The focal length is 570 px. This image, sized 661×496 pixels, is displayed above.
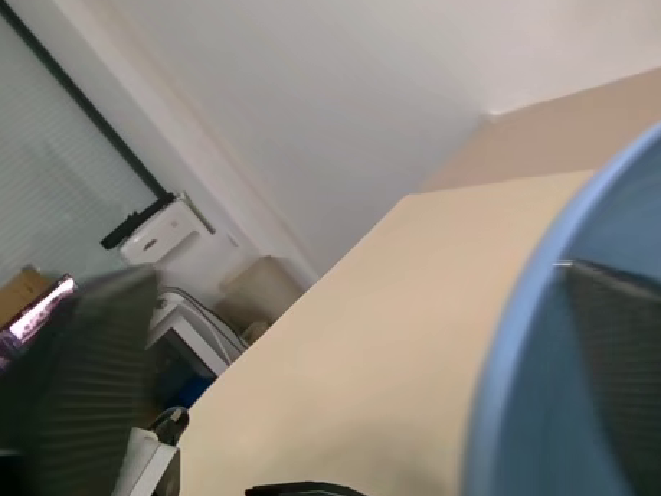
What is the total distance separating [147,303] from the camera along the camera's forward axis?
0.093 m

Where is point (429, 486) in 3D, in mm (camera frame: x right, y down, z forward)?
(61, 148, 354)

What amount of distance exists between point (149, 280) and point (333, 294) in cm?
64.6

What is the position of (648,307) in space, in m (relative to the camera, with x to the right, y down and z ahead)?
(0.044, 0.008, 0.080)

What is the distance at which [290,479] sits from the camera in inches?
17.21

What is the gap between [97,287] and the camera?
0.263 feet

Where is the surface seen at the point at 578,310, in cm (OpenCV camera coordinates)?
(4.2, 1.1, 9.7)

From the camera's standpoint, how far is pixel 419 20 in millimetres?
843

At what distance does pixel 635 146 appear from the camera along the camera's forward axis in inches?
4.84

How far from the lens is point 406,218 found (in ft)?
2.550

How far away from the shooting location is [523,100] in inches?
32.22

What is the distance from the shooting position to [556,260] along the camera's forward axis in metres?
0.095

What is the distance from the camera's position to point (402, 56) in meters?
0.910
